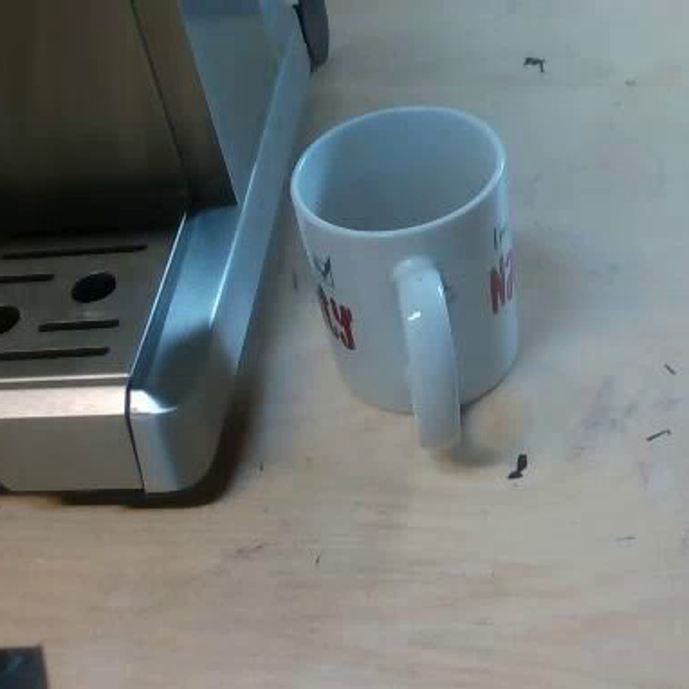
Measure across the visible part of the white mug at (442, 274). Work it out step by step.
Physical size ≈ 7.5 cm
Opposite edges: (317, 285), (511, 269)
Size in the image = √((511 - 317)² + (285 - 269)²) = 195 px
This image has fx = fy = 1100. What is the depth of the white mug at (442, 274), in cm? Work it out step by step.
Distance from the camera = focal length · physical size / size in the image = 1100 · 7.5 / 195 = 42.3 cm
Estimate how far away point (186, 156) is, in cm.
47.6
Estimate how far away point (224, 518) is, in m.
0.438
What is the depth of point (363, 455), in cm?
44.9
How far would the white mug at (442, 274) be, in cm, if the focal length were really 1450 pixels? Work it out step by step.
Distance from the camera = focal length · physical size / size in the image = 1450 · 7.5 / 195 = 55.8 cm
